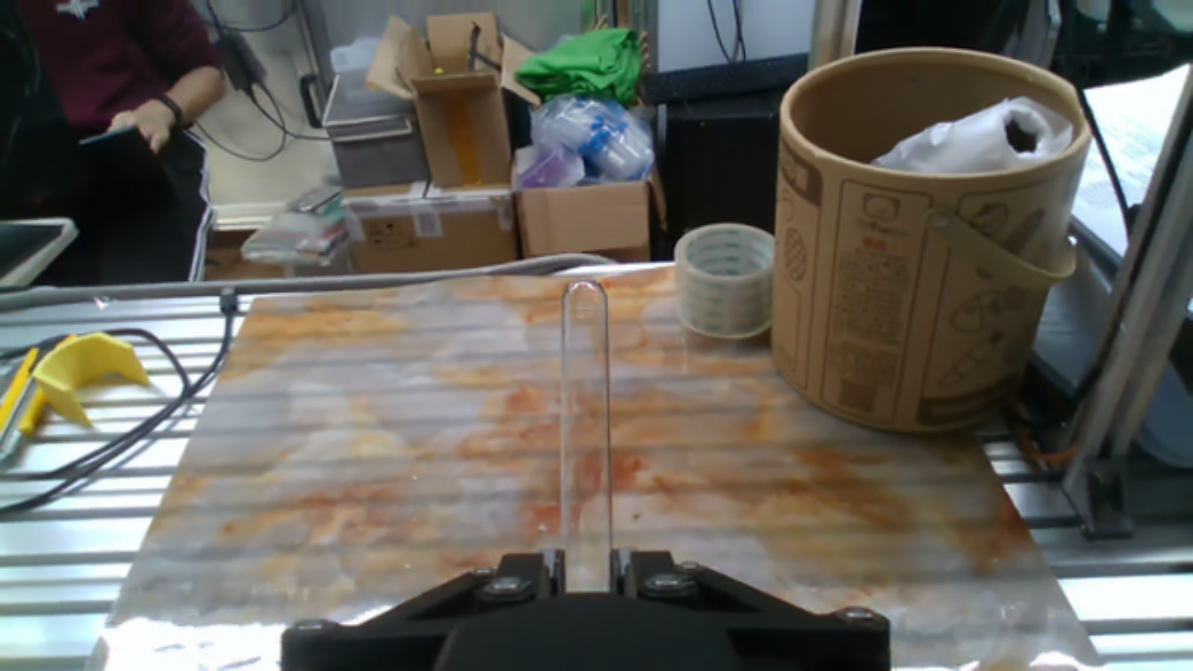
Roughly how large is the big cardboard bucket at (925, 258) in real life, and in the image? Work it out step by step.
Actual size: about 28.4 cm
Opposite edges: (920, 432), (939, 48)
Size in the image = sqrt((939 - 920)^2 + (432 - 48)^2) = 384 px
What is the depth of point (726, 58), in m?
2.228
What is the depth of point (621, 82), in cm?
217.0
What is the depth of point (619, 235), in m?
2.010
